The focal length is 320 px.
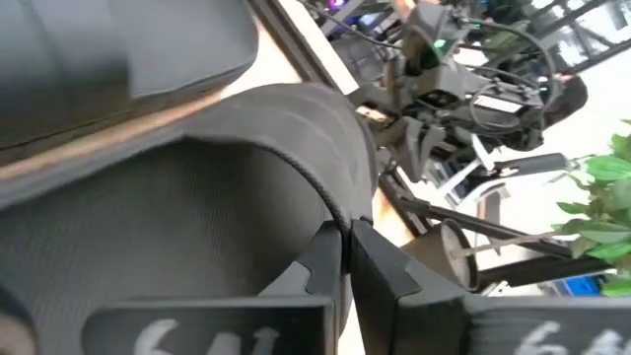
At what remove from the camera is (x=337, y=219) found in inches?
3.77

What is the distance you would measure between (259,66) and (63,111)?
436mm

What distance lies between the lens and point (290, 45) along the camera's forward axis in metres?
0.61

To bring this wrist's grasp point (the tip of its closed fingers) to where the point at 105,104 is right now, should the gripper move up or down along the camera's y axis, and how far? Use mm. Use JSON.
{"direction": "up", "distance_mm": 50}

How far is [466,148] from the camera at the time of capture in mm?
469

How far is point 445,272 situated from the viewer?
19.96 inches

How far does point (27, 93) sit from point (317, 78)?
1.920 feet

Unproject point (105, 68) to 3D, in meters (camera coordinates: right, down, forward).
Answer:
(-0.080, -0.042, 0.119)

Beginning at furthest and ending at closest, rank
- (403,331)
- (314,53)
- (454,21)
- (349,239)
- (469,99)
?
(314,53) > (469,99) > (454,21) > (349,239) > (403,331)

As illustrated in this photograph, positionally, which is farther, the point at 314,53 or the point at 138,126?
the point at 314,53

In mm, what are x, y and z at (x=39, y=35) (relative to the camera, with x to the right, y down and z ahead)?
(-87, -45, 100)

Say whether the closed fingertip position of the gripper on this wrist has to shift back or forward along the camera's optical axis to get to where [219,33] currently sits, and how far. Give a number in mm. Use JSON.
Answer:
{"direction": "forward", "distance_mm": 92}

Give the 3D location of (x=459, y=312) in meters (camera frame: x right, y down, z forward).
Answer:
(0.016, 0.015, 0.037)

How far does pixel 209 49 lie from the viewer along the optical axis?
0.19 metres

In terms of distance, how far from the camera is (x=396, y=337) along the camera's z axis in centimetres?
5.7

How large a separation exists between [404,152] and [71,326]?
37.4cm

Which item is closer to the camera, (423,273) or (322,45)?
(423,273)

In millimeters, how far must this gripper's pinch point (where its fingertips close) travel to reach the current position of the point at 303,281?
47

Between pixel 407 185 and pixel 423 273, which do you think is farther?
pixel 407 185

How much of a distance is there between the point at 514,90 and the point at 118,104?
0.58m

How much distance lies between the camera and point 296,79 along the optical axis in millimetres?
594

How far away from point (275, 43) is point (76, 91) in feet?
1.70

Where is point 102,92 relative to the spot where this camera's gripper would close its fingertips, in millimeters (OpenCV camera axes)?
(-94, -53, 13)

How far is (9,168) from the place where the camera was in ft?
0.42

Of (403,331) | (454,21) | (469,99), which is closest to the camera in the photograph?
(403,331)

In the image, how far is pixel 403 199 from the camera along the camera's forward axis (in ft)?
2.11

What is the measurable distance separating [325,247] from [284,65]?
0.55 meters
